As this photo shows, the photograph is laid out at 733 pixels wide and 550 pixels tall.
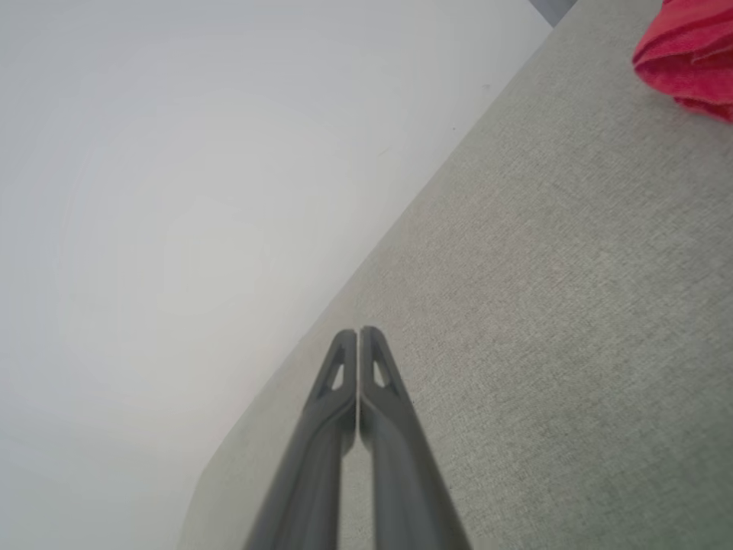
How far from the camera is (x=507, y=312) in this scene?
0.719 feet

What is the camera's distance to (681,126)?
0.592ft

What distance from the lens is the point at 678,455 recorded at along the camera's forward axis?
0.432ft

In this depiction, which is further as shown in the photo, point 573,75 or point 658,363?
point 573,75

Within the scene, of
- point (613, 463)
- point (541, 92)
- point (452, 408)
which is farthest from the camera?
point (541, 92)

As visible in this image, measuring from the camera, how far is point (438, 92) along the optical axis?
1.767 ft

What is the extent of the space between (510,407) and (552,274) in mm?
73

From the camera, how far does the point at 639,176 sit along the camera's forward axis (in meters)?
0.19

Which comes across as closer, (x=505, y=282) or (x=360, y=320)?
(x=505, y=282)

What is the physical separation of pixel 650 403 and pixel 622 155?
131 millimetres

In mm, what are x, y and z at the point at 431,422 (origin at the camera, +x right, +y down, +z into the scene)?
(39, 89, 228)

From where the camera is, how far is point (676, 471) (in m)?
0.13

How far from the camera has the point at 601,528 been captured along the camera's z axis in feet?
0.46

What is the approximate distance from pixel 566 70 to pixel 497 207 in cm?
12.9

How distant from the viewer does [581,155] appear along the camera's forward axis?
230mm

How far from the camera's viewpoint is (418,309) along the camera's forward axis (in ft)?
0.97

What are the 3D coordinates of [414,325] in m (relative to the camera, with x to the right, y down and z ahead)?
(0.037, 0.038, 0.291)

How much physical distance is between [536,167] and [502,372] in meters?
0.14

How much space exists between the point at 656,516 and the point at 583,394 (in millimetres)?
48

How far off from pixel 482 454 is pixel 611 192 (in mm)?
152

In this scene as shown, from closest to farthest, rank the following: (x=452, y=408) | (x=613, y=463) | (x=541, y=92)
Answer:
(x=613, y=463)
(x=452, y=408)
(x=541, y=92)

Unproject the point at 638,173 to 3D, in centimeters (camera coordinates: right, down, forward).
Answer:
(13.6, -5.1, 18.9)
